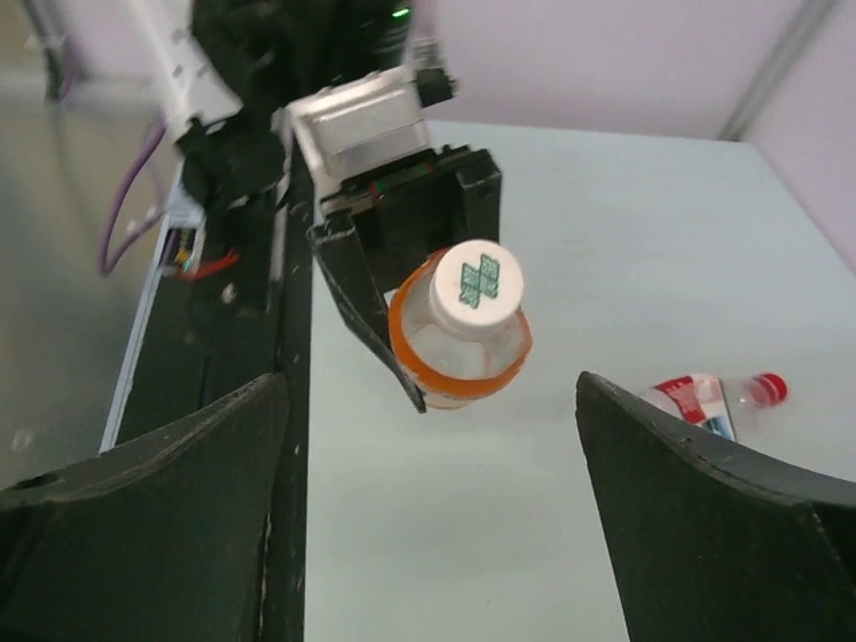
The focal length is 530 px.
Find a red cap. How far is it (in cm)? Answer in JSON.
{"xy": [773, 384], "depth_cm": 50.5}
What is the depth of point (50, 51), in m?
0.647
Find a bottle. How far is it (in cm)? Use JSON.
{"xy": [459, 328], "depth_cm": 17.8}
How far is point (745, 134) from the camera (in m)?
0.887
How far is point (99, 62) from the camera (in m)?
0.699
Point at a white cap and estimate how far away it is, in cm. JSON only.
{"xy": [476, 281], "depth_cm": 17.7}
